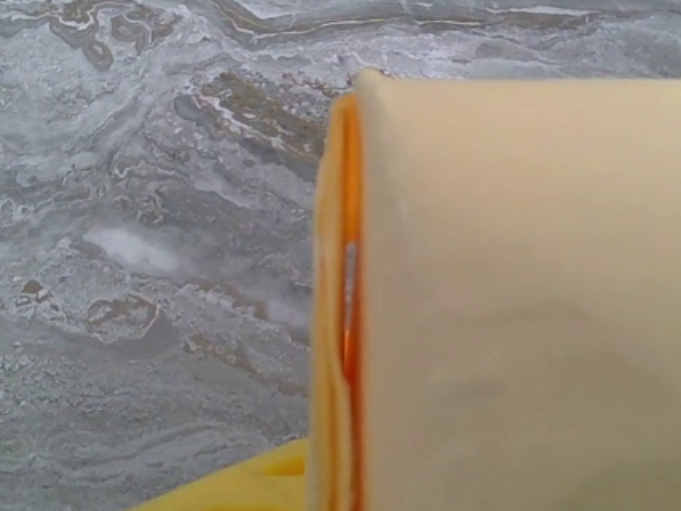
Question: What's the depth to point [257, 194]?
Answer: ~0.238 m.

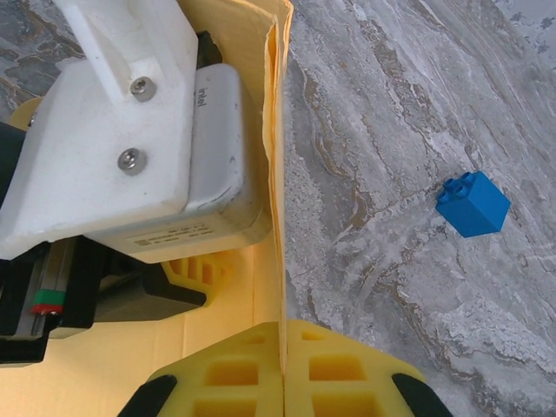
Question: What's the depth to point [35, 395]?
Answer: ~0.149 m.

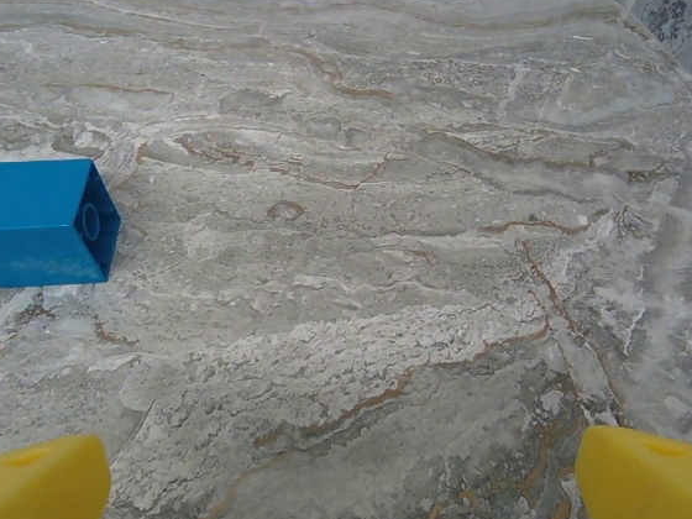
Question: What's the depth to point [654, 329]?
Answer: ~0.173 m.

